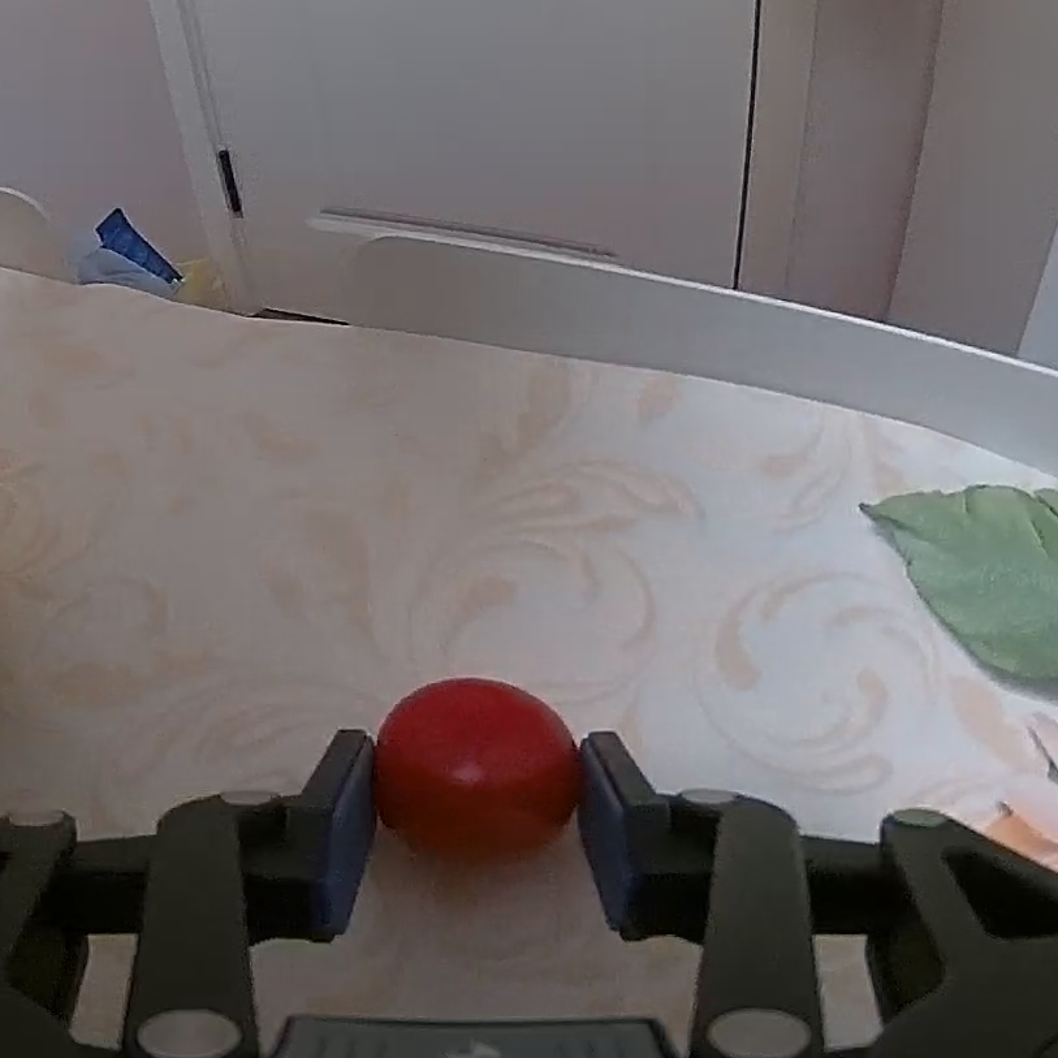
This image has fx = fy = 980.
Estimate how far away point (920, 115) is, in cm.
91.5
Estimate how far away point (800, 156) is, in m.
1.018
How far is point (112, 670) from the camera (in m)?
0.192
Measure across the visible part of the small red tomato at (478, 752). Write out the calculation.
True span ≈ 2.7 cm
Opposite edges: (475, 865), (481, 679)
Span in pixels = √((481 − 475)² + (865 − 679)²) = 186 px
